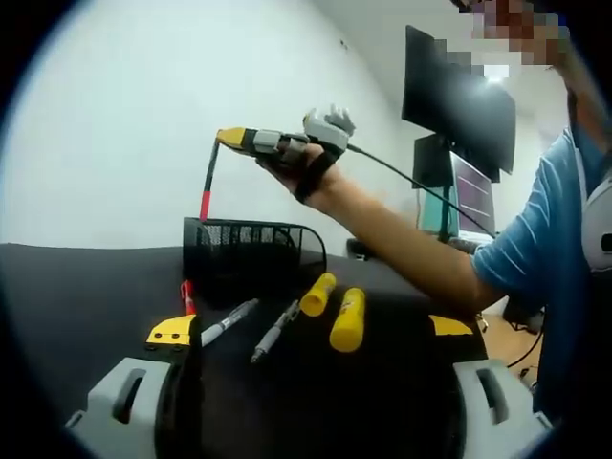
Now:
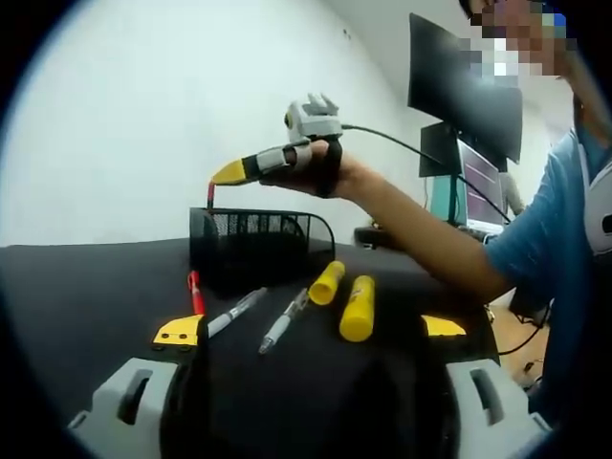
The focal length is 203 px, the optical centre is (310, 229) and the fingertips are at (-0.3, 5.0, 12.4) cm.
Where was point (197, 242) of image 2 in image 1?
[190, 250]
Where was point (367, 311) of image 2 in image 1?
[357, 323]
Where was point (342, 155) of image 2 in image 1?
[331, 166]
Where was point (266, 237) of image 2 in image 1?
[258, 247]
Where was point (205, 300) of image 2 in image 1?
[198, 310]
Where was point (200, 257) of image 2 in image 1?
[193, 267]
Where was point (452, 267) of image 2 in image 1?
[439, 279]
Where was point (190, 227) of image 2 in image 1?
[184, 236]
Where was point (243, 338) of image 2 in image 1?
[235, 349]
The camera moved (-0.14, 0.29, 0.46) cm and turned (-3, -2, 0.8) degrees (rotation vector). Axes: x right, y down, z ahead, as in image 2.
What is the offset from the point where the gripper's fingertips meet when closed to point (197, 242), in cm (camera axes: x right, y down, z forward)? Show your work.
Same point in image 1: (190, 250)
Lens distortion: too large to triangulate
Depth by eye ≈ 27.3 cm
Right of the camera ≈ -17.1 cm
Down from the camera ≈ 1.9 cm
Offset = (right, down, depth) - fingertips = (-17.1, 1.9, 27.3) - (-0.3, 5.0, 12.4) = (-16.8, -3.1, 14.9) cm
Between the fingers? no
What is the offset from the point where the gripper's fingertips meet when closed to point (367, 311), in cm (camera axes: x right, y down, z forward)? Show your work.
Same point in image 1: (357, 323)
Lens distortion: small
Corrected for the turn = (357, 323) rotated by (3, 2, -0.8) degrees = (365, 310)
Parallax in x = 365 - 367 = -2 px, too small to triangulate
Depth by eye ≈ 16.8 cm
Right of the camera ≈ 5.2 cm
Down from the camera ≈ 7.4 cm
Offset = (right, down, depth) - fingertips = (5.2, 7.4, 16.8) - (-0.3, 5.0, 12.4) = (5.5, 2.4, 4.4) cm
Between the fingers? no
